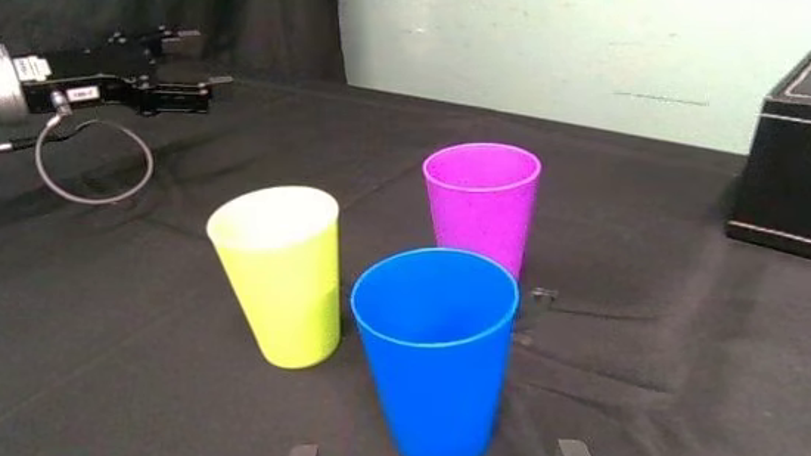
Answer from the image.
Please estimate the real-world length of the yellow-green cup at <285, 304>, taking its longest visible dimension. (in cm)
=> roughly 9.4cm
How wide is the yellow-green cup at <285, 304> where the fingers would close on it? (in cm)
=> roughly 5.3cm
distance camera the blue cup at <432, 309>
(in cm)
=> roughly 26.3cm
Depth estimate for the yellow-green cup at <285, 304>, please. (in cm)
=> roughly 27.9cm
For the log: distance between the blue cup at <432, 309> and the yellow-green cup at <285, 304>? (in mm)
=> roughly 71mm
